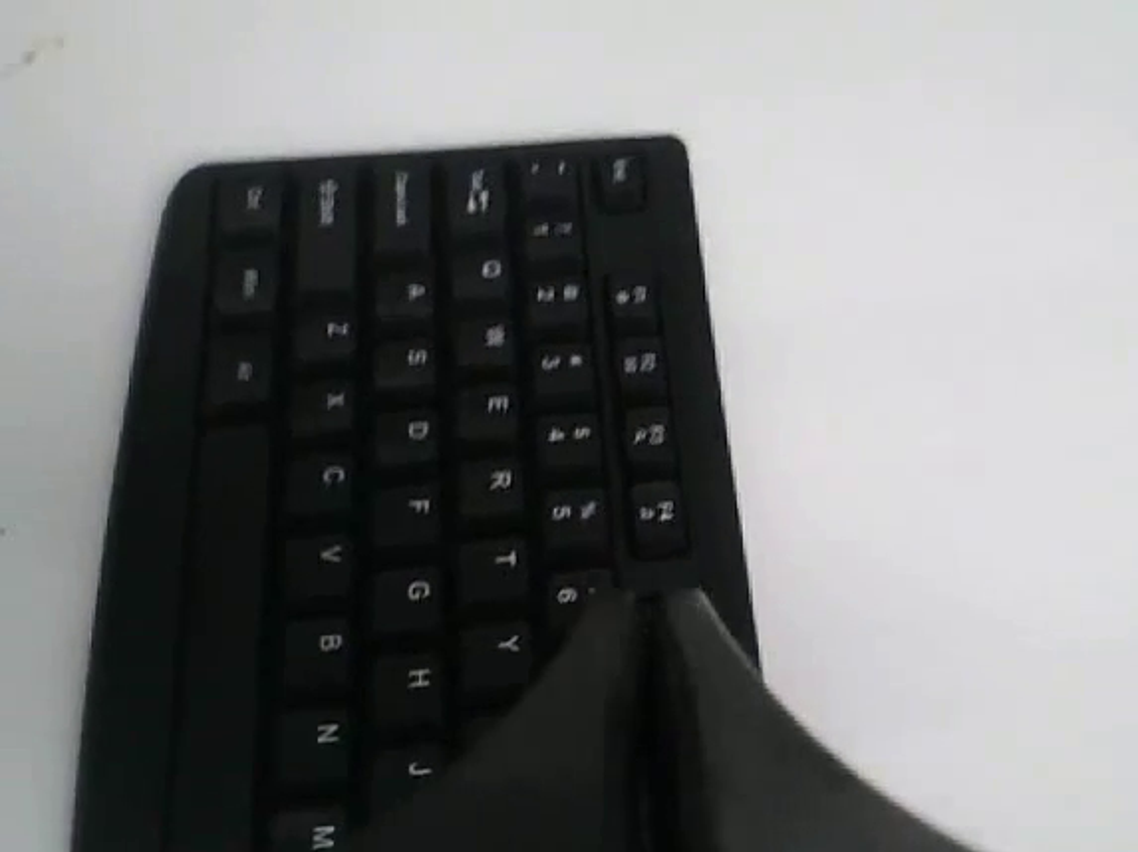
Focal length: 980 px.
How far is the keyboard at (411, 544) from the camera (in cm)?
22.3
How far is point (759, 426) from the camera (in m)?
0.257
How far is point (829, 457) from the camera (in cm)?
25.5
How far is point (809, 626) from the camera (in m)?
0.238
